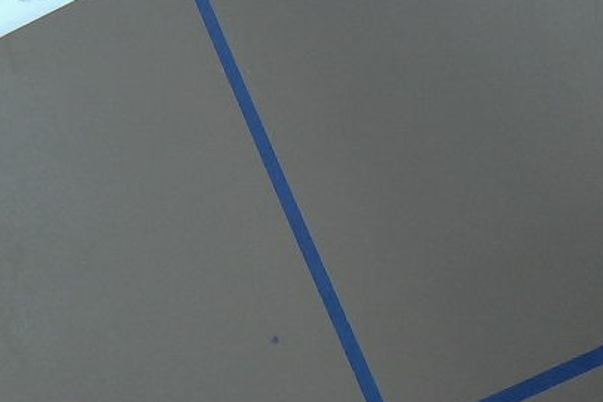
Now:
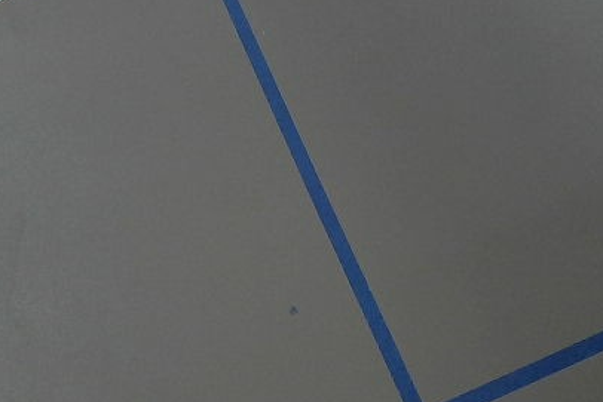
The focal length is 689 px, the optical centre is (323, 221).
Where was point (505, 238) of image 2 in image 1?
[476, 272]
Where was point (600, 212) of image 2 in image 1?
[566, 248]
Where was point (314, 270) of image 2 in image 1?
[294, 301]
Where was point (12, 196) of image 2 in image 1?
[10, 227]
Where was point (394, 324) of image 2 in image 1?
[370, 353]
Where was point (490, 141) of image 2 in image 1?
[463, 179]
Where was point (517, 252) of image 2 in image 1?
[487, 286]
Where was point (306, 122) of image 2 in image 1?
[289, 158]
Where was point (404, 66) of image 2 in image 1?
[382, 105]
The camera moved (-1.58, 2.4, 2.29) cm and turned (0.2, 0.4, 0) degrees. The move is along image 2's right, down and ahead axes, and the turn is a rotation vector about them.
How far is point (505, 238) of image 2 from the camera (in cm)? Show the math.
Same point in image 1: (476, 272)
Lens distortion: small
Without the rotation = (476, 272) rotated by (-0.2, -0.4, 0) degrees = (471, 274)
Parallax in y = 274 - 238 = 36 px
Pixels from centre = 274 - 221 = 53 px
Depth = (focal length · move down - pixels from centre · move ahead) / parallax = (689 · 2.4 - 53 · 2.29) / 36 = (1653.6 - 121.37) / 36 = 1532.23 / 36 = 42.6 cm
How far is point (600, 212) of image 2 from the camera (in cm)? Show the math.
Same point in image 1: (566, 248)
Lens distortion: small
Without the rotation = (566, 248) rotated by (-0.2, -0.4, 0) degrees = (561, 250)
Parallax in x = 561 - 600 = -39 px
Pixels from centre = 561 - 323 = 238 px
Depth = (focal length · move right - pixels from centre · move ahead) / parallax = (689 · (-1.58) - 238 · 2.29) / (-39) = (-1088.62 - 545.02) / (-39) = -1633.64 / (-39) = 41.9 cm
